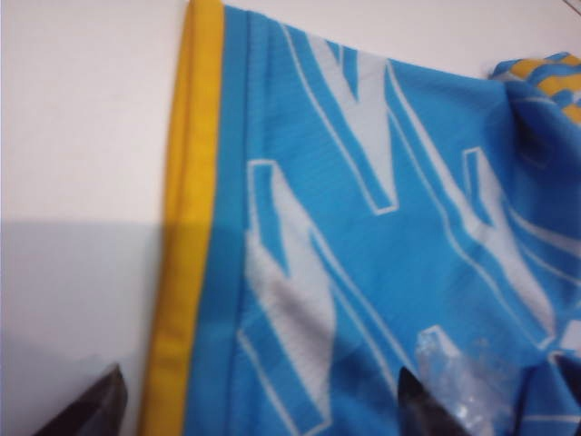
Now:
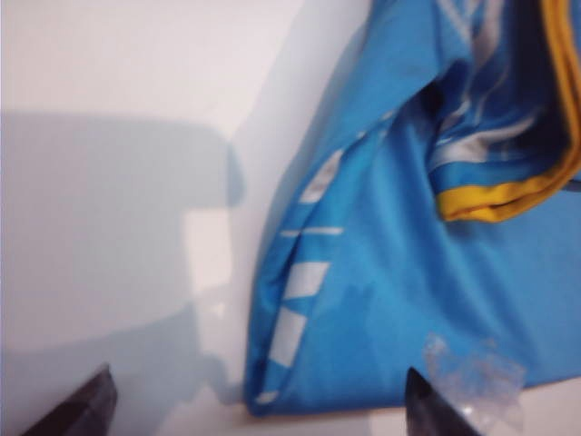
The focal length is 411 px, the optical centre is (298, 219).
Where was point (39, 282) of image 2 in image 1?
out of view
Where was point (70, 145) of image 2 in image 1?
out of view
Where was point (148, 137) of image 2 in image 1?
out of view
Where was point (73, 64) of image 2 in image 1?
out of view
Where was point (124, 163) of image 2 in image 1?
out of view
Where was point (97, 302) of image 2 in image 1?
out of view
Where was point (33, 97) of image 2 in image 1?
out of view
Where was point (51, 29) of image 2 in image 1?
out of view
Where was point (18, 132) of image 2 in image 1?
out of view
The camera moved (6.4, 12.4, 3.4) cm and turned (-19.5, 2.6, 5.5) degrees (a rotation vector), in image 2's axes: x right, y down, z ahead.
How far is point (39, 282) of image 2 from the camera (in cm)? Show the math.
Match in image 1: out of view, so can't triangulate
Depth ~ 10.5 cm
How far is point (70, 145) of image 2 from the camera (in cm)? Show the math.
Match in image 1: out of view, so can't triangulate
Depth ~ 10.8 cm
